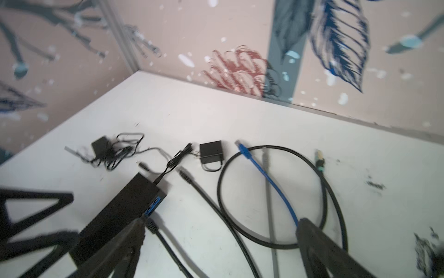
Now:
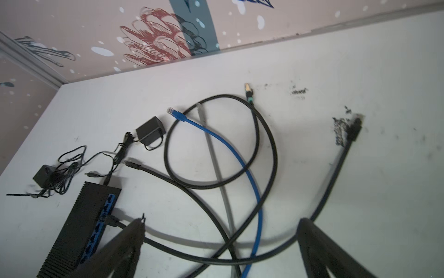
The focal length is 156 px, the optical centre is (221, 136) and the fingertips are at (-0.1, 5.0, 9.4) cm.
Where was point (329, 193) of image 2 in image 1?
out of view
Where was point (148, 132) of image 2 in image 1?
[211, 153]
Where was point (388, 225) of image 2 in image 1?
out of view
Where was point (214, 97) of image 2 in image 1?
[282, 148]
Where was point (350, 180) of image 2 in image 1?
out of view
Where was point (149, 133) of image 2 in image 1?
[212, 154]
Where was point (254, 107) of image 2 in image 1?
[324, 178]
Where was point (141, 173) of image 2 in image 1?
[190, 188]
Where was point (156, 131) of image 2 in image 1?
[218, 156]
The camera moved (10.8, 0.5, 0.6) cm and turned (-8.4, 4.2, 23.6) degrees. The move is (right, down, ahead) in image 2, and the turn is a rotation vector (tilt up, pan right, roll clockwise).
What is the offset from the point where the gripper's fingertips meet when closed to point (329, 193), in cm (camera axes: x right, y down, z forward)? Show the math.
Match in image 1: out of view, so can't triangulate
Depth by eye ≈ 20.1 cm
Right of the camera ≈ 14.0 cm
Down from the camera ≈ 6.8 cm
From the fingertips = (right, down, depth) - fingertips = (14.0, 6.8, 20.1) - (-0.1, 5.0, 9.4) = (14.1, 1.8, 10.7) cm
If I closed now, would that point be between the fingertips? no
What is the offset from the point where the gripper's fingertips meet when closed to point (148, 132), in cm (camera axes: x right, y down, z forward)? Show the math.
Match in image 1: (211, 153)
Lens distortion: small
With the camera's turn undone = (211, 153) rotated by (8.4, -4.2, -23.6) degrees = (203, 136)
Shift in x = 203 - 148 = 55 px
Pixels from centre = 203 - 221 = -18 px
Depth = (focal length * move right - pixels from centre * move ahead) / shift = (156 * 10.8 - (-18) * 0.6) / 55 = (1684.8 - (-10.8)) / 55 = 1695.6 / 55 = 30.8 cm
Right of the camera = (x - centre x) * depth / focal length = (148 - 221) * 30.8 / 156 = -14.4 cm
Down from the camera = (y - centre y) * depth / focal length = (132 - 136) * 30.8 / 156 = -0.8 cm
From the fingertips = (right, down, depth) - fingertips = (-14.4, -0.8, 30.8) - (-0.1, 5.0, 9.4) = (-14.3, -5.8, 21.4) cm
If I closed now, would that point be between the fingertips? no
